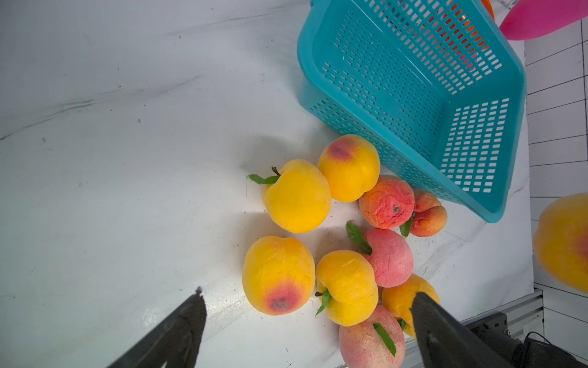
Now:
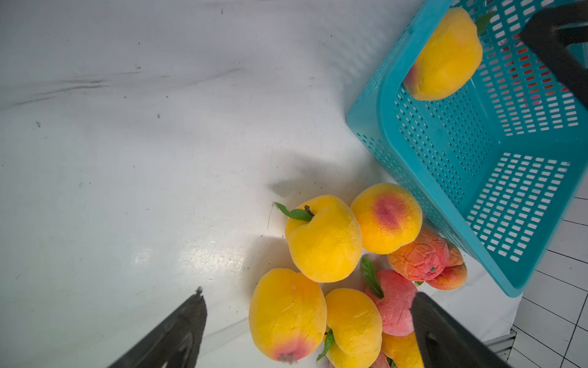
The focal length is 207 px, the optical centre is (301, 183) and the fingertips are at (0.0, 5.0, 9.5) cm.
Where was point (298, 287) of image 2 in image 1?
[281, 242]
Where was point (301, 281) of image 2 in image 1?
[284, 240]
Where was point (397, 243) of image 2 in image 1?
[360, 184]
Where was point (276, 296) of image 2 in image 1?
[260, 251]
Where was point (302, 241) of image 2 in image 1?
[274, 198]
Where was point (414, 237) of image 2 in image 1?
[375, 176]
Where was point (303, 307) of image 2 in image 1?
[286, 255]
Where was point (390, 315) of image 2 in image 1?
[380, 263]
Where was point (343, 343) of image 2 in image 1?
[337, 293]
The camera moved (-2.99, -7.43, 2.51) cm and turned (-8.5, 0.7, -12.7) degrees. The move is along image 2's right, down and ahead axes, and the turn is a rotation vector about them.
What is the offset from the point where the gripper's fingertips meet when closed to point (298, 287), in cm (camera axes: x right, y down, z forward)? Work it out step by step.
Match in image 1: (281, 242)
Lens distortion: small
Without the rotation = (281, 242) rotated by (8.5, -0.7, 12.7) degrees = (270, 204)
Parallax in y = 204 - 287 = -83 px
Pixels from centre = 204 - 183 = 21 px
Depth = (focal length * move down - pixels from centre * move ahead) / parallax = (207 * (-7.43) - 21 * 2.51) / (-83) = (-1538.01 - 52.71) / (-83) = -1590.72 / (-83) = 19.2 cm
Right of the camera: about -0.3 cm
Down from the camera: about 9.0 cm
From the fingertips = (right, down, depth) - fingertips = (-0.3, 9.0, 19.2) - (0.0, 5.0, 9.5) = (-0.3, 4.0, 9.7) cm
Would closing now pinch that exact spot? no
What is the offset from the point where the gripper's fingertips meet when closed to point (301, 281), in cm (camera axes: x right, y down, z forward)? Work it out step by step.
Match in image 1: (284, 240)
Lens distortion: small
Without the rotation = (284, 240) rotated by (8.5, -0.7, 12.7) degrees = (273, 203)
Parallax in y = 203 - 281 = -78 px
Pixels from centre = 203 - 183 = 20 px
Depth = (focal length * move down - pixels from centre * move ahead) / parallax = (207 * (-7.43) - 20 * 2.51) / (-78) = (-1538.01 - 50.2) / (-78) = -1588.21 / (-78) = 20.4 cm
Right of the camera: about 0.1 cm
Down from the camera: about 9.1 cm
From the fingertips = (right, down, depth) - fingertips = (0.1, 9.1, 20.4) - (0.0, 5.0, 9.5) = (0.1, 4.1, 10.9) cm
Would closing now pinch that exact spot? no
